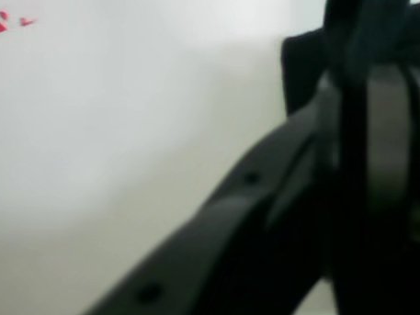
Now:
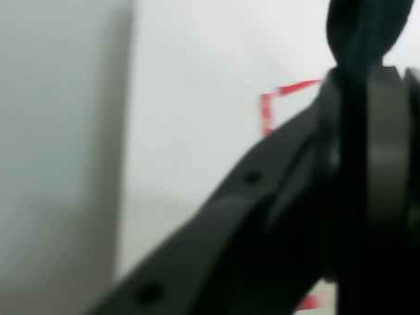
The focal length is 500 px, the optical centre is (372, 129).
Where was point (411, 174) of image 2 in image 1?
on the gripper
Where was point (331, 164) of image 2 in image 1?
on the gripper
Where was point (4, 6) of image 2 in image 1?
out of view
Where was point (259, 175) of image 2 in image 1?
on the gripper
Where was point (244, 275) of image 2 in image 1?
on the gripper
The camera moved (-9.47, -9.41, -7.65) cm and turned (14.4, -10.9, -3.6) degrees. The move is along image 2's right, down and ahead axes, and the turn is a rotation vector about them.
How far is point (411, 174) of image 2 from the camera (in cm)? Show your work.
Same point in image 1: it moves with the camera, so can't triangulate
Estimated depth ≈ 9.7 cm
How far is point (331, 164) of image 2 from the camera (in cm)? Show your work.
Same point in image 1: it moves with the camera, so can't triangulate
Estimated depth ≈ 9.2 cm
